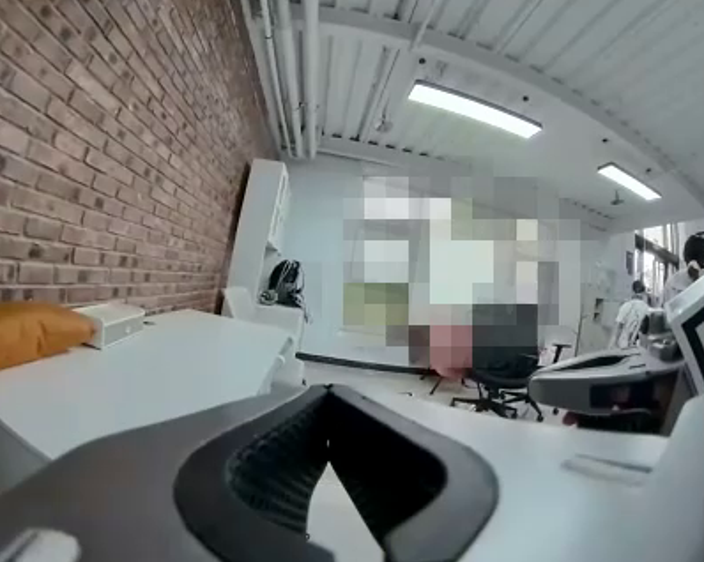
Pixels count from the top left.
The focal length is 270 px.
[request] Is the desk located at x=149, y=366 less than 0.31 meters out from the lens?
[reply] No.
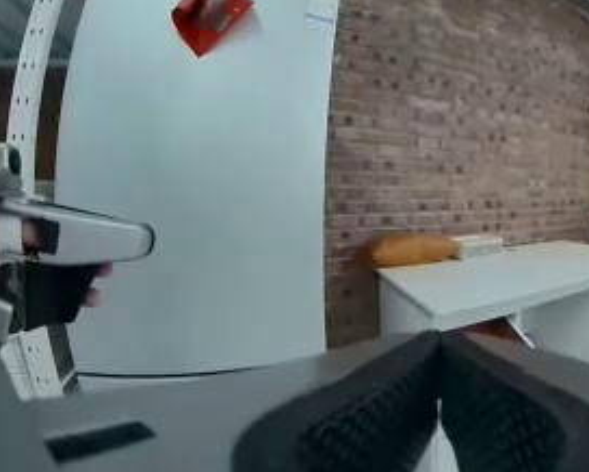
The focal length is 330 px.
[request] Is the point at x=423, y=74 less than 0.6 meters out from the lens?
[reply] No.
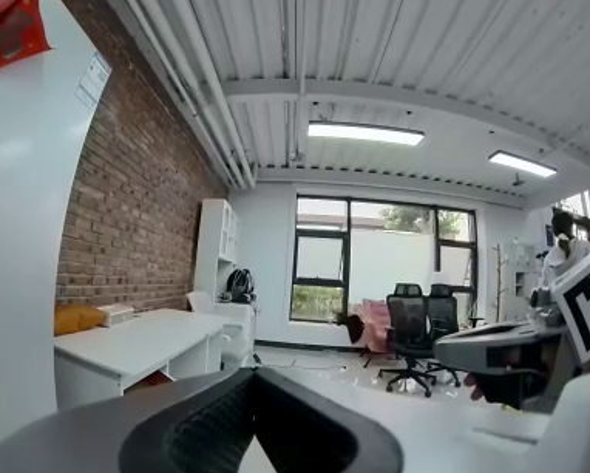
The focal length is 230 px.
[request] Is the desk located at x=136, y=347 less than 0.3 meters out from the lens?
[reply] No.
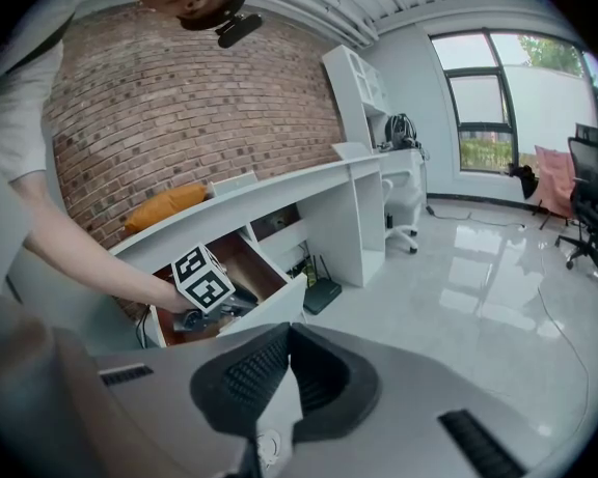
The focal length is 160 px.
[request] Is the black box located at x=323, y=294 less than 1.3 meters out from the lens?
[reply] Yes.
